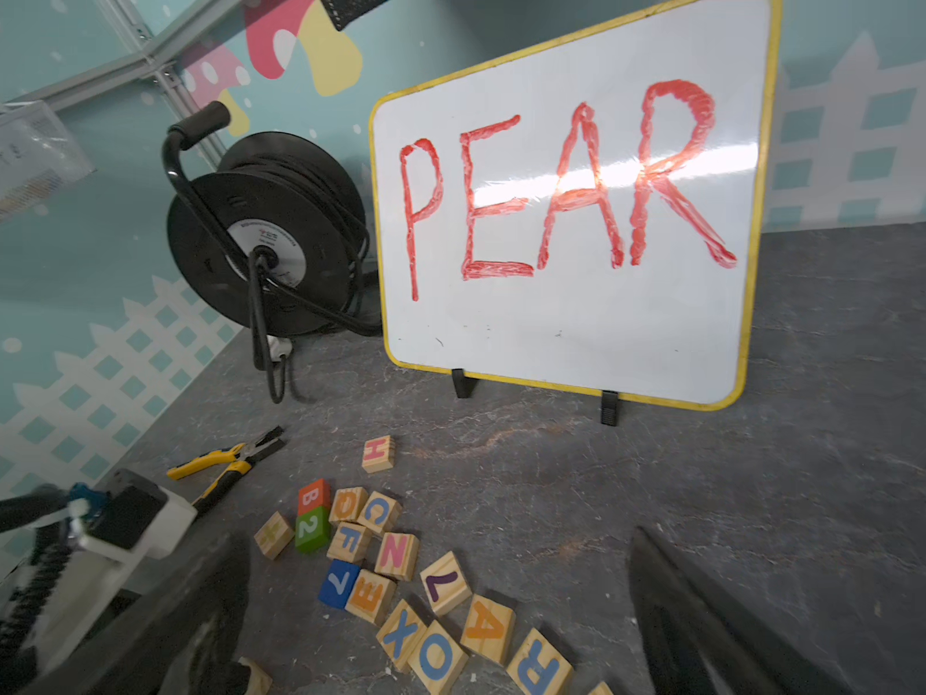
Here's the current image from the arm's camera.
Q1. Between the whiteboard at (581, 319) and the cube at (488, 628), what's the distance? In inches, please. Format: JSON
A1. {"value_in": 9.3}

Q2. At what distance from the camera does the cube at (488, 628) appear? In inches, please. Format: JSON
A2. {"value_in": 10.5}

Q3. Width of the cube at (488, 628) greater than 2 inches? Format: JSON
A3. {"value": false}

